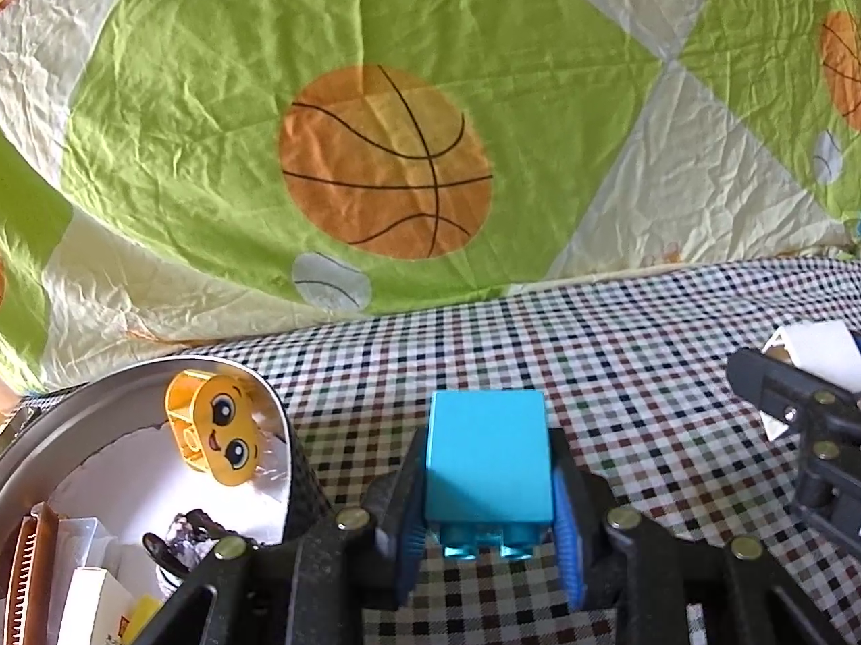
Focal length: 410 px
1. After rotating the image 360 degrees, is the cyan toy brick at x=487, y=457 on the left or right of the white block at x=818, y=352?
Left.
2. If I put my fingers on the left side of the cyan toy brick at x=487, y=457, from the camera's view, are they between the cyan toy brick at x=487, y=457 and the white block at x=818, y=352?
No.
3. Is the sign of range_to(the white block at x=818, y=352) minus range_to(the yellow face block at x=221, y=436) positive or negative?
Negative.
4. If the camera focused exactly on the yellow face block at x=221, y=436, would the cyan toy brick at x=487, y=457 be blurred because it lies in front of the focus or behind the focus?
In front of the focus.
